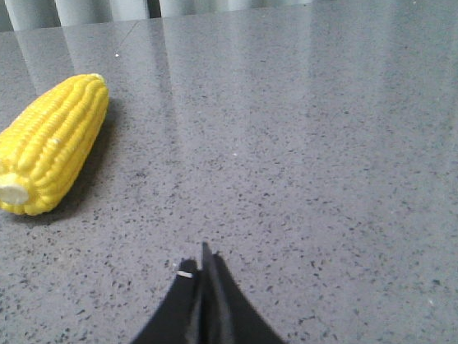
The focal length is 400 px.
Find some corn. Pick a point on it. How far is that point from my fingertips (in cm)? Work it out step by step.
Where the fingertips would meet: at (206, 289), depth: about 11.7 cm
Corn: at (31, 163), depth: about 22.1 cm
Ahead = object depth - fingertip depth = 22.1 - 11.7 = 10.4 cm
Right of the fingertips: about -9.2 cm
Down from the fingertips: about -4.0 cm
Total distance = sqrt(ahead^2 + right^2 + down^2) = sqrt(10.4^2 + (-9.2)^2 + (-4.0)^2) = 14.4 cm
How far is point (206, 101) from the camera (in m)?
0.367
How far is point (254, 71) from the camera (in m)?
0.421
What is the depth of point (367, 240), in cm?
19.9
